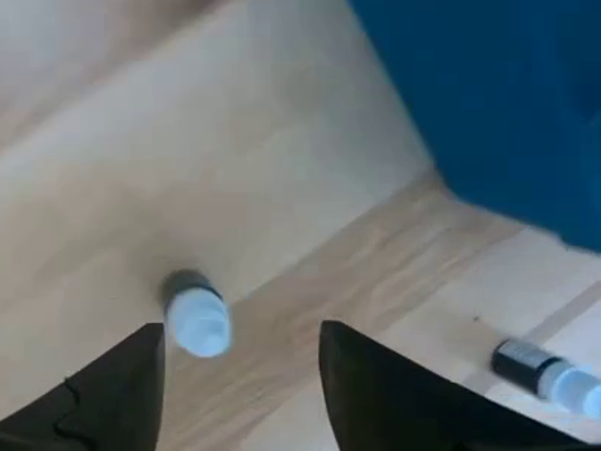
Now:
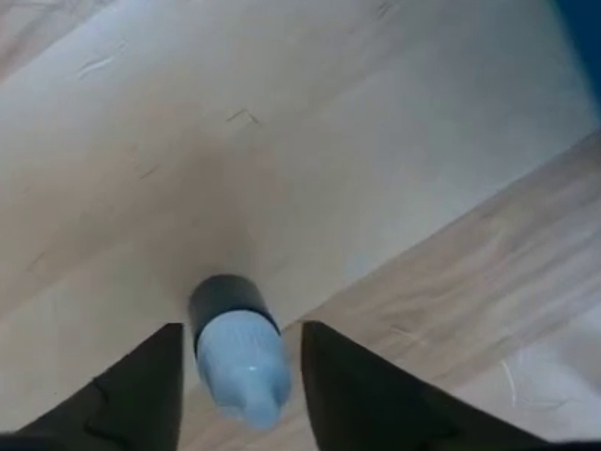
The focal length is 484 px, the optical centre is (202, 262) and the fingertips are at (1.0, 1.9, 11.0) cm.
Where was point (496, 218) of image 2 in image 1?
[370, 226]
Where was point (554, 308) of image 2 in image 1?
[415, 289]
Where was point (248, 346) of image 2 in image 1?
[202, 308]
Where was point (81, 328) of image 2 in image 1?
[79, 313]
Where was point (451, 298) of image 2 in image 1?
[344, 284]
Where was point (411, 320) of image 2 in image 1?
[319, 300]
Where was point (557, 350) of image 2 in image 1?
[421, 320]
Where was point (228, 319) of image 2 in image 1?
[190, 291]
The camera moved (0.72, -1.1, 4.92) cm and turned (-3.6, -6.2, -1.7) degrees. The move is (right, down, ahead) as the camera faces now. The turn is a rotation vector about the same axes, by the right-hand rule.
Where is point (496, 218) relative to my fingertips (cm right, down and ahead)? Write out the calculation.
Same point in image 1: (370, 226)
Lens distortion: small
Corrected for the turn = (370, 226) rotated by (3.6, 6.2, 1.7) degrees = (434, 199)
Parallax in x = 434 − 496 = -62 px
Pixels from centre = 434 − 202 = 232 px
Depth = (focal length × move right − pixels from centre × move ahead) / parallax = (484 × 0.72 − 232 × 4.92) / (-62) = (348.48 − 1141.44) / (-62) = -792.96 / (-62) = 12.8 cm
Right of the camera = (x − centre x) × depth / focal length = (496 − 202) × 12.8 / 484 = 7.8 cm
Down from the camera = (y − centre y) × depth / focal length = (218 − 262) × 12.8 / 484 = -1.2 cm
From the fingertips = (right, down, depth) − fingertips = (7.8, -1.2, 12.8) − (1.0, 1.9, 11.0) = (6.8, -3.1, 1.8) cm
If I closed now, would that point be between the fingertips? no
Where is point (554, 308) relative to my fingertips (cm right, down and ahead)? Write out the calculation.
Same point in image 1: (415, 289)
Lens distortion: small
Corrected for the turn = (415, 289) rotated by (3.6, 6.2, 1.7) degrees = (480, 267)
Parallax in x = 480 − 554 = -74 px
Pixels from centre = 480 − 202 = 278 px
Depth = (focal length × move right − pixels from centre × move ahead) / parallax = (484 × 0.72 − 278 × 4.92) / (-74) = (348.48 − 1367.76) / (-74) = -1019.28 / (-74) = 13.8 cm
Right of the camera ≈ 10.2 cm
Down from the camera ≈ 1.4 cm
From the fingertips = (right, down, depth) − fingertips = (10.2, 1.4, 13.8) − (1.0, 1.9, 11.0) = (9.2, -0.5, 2.8) cm
If I closed now, would that point be between the fingertips? no
